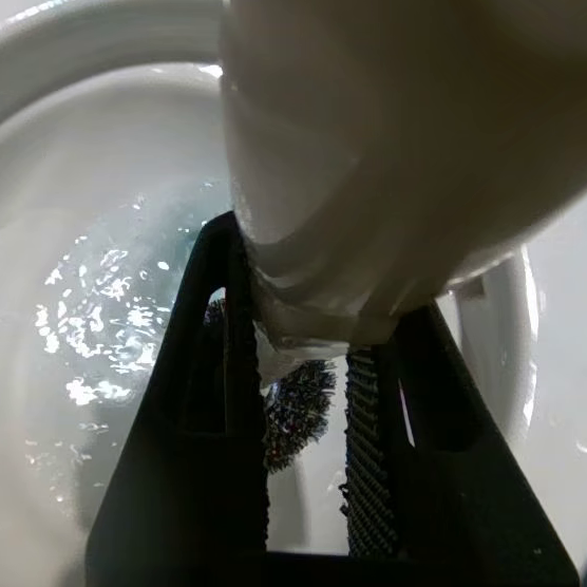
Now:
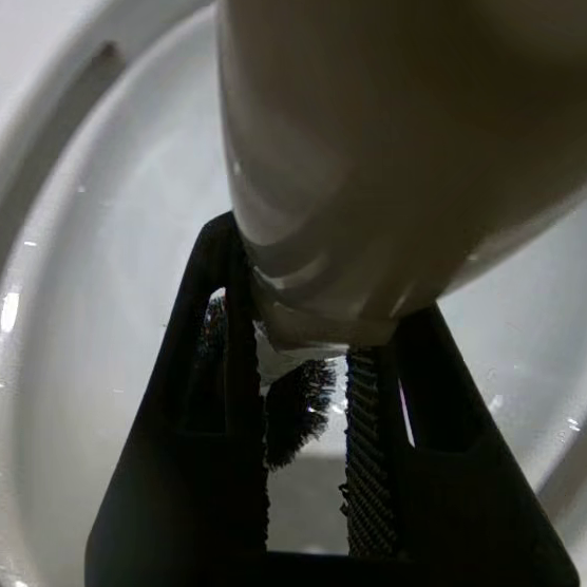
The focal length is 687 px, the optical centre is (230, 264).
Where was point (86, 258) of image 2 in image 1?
out of view
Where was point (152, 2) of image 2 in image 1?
out of view
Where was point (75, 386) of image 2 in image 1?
out of view
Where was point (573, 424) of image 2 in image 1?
hidden
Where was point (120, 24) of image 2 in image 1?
out of view
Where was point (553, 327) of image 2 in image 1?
hidden
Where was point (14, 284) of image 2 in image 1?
out of view
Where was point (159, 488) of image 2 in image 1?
on the gripper
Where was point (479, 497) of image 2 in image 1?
on the gripper
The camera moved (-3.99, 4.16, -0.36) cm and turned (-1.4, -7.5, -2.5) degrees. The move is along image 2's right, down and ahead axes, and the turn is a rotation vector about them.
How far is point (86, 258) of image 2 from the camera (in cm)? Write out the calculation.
In image 1: out of view, so can't triangulate
Estimated depth ≈ 36.8 cm
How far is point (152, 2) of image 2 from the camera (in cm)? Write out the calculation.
In image 1: out of view, so can't triangulate
Estimated depth ≈ 31.1 cm
